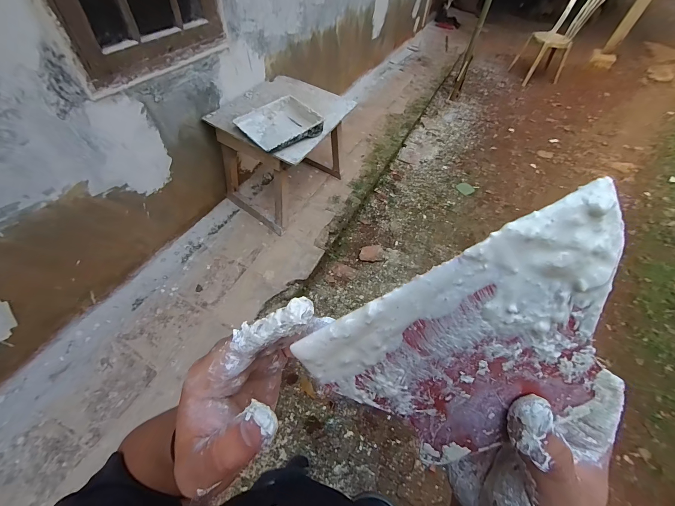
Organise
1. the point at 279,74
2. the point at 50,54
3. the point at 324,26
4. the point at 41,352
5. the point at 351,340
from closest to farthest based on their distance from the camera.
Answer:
the point at 351,340
the point at 50,54
the point at 41,352
the point at 279,74
the point at 324,26

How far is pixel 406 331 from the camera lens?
0.11 m

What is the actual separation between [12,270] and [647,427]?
2.64 metres

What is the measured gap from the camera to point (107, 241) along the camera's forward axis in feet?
3.97

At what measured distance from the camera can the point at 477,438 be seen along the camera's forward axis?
0.446ft

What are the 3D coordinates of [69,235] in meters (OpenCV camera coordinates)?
(-1.013, -0.067, 1.071)

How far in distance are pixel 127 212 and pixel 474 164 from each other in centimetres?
250.5

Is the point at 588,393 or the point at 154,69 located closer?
the point at 588,393

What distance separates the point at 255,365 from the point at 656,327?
236.0 cm

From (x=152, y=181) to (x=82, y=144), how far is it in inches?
11.87

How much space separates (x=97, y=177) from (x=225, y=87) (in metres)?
0.74

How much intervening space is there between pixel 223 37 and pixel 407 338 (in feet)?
5.58

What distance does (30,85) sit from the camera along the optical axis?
82.0cm

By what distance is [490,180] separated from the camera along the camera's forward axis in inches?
92.17

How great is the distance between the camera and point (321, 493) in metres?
0.58

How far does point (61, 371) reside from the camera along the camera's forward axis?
1149 mm

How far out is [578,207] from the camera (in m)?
0.09

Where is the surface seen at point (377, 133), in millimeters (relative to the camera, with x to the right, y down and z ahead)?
(343, -1023, 2430)

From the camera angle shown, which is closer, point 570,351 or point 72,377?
point 570,351

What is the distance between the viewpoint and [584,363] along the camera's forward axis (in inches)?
4.63

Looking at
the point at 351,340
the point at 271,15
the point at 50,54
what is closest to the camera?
the point at 351,340

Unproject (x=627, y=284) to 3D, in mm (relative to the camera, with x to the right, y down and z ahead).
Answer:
(1858, 205, 1817)

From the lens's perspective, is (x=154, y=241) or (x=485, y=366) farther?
(x=154, y=241)
